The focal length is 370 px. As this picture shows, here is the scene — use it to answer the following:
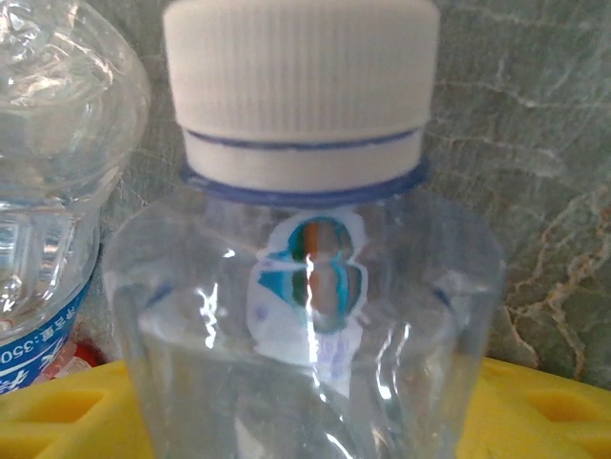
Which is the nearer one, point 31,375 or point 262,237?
point 262,237

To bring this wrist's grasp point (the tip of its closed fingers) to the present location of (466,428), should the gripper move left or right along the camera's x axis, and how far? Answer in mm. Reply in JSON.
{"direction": "right", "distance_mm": 32}

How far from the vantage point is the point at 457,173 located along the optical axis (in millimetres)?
71

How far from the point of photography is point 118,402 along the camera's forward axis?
0.216 ft

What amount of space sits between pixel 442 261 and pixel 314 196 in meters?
0.029

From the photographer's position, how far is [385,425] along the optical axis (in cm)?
7.0

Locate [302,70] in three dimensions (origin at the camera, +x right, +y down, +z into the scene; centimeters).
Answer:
(-0.1, -2.7, 6.5)

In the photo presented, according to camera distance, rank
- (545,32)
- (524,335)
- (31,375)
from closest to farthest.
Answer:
(545,32) < (524,335) < (31,375)

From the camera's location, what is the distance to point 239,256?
0.272 feet

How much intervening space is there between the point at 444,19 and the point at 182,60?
0.168ft

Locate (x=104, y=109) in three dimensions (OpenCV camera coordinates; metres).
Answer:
(-0.056, -0.032, 0.102)

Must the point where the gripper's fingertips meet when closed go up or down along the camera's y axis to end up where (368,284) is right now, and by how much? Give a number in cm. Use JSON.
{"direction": "up", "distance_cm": 2.3}

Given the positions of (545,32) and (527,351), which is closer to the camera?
(545,32)

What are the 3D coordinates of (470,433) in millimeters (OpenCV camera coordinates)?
(32, 41, 74)

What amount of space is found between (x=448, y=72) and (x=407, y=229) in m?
0.030

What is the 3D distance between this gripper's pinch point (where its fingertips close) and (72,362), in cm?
11.7

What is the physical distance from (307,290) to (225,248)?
0.91 inches

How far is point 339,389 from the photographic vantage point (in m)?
0.069

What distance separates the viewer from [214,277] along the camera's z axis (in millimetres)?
83

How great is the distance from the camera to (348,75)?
0.212 ft

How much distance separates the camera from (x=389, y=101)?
0.221ft

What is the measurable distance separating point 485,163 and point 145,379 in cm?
7.8

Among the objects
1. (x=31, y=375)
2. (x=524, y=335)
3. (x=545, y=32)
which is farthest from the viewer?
(x=31, y=375)

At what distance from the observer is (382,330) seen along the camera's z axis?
74mm

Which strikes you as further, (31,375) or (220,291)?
(31,375)

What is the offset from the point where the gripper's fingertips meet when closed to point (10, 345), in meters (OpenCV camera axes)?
(-0.084, -0.002, 0.011)
